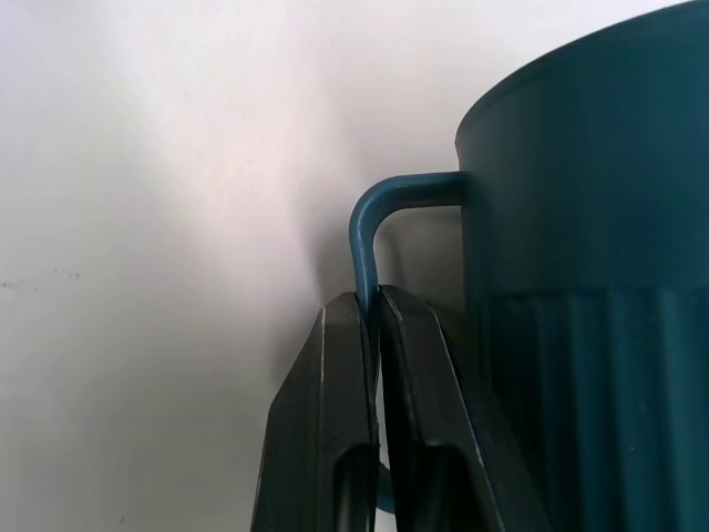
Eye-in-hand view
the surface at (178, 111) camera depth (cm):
13
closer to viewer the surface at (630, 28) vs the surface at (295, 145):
surface at (630, 28)
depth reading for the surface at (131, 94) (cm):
13
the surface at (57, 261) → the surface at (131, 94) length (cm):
5
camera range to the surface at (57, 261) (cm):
12
